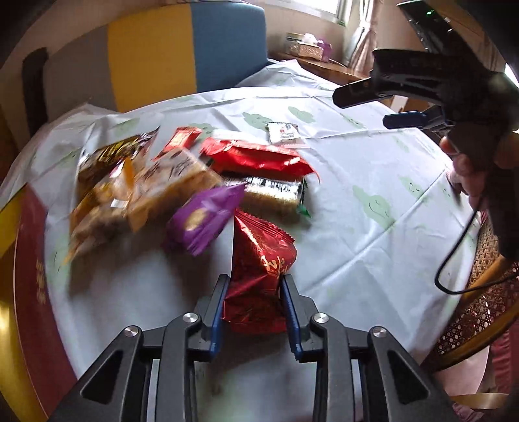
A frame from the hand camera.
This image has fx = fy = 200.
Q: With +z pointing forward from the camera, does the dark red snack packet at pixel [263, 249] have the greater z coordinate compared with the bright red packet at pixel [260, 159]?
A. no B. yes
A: A
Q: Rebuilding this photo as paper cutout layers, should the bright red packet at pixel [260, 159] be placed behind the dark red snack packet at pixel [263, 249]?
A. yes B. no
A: A
